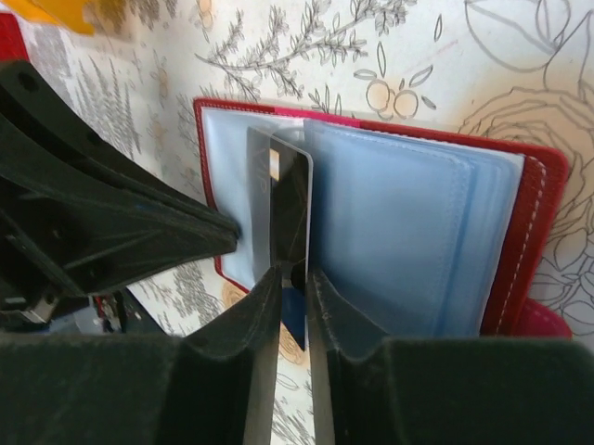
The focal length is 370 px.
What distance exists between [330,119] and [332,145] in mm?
12

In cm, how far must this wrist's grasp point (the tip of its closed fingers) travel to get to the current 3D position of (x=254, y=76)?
8.6

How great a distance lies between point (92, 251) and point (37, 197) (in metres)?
0.03

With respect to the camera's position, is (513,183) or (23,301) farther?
(23,301)

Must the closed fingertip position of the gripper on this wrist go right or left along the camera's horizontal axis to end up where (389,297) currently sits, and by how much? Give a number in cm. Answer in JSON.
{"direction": "right", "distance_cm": 3.4}

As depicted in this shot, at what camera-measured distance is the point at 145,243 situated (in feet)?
0.58

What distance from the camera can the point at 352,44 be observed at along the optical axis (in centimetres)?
11.9

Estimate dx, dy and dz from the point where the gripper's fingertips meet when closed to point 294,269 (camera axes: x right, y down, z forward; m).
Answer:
(0.000, -0.002, 0.002)

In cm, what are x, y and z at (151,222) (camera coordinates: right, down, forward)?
(-6.8, -0.1, 16.9)

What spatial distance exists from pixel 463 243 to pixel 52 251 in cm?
16.5

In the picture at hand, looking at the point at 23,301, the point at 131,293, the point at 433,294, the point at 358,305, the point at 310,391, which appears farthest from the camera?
the point at 131,293

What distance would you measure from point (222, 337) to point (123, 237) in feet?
0.39

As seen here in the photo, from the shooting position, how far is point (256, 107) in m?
0.16

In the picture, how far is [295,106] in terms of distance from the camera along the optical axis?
0.14 meters

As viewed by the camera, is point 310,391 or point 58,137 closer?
point 58,137

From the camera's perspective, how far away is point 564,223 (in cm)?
9.0

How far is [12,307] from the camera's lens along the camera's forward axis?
162 mm

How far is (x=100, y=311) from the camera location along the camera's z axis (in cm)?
49.7

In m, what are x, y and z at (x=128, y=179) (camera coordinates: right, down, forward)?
(-0.077, -0.021, 0.166)

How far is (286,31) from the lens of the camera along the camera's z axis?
137mm

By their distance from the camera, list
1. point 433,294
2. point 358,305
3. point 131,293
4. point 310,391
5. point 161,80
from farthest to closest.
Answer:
point 131,293 → point 161,80 → point 310,391 → point 358,305 → point 433,294

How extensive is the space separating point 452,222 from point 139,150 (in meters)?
0.24

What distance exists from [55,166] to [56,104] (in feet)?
0.11

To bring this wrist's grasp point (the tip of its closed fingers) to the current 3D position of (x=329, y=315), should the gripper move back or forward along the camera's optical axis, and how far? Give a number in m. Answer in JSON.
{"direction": "back", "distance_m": 0.056}

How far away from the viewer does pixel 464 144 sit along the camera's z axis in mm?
102

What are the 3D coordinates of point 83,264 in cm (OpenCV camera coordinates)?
(-10.4, 1.9, 17.5)

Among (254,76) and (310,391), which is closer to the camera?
(254,76)
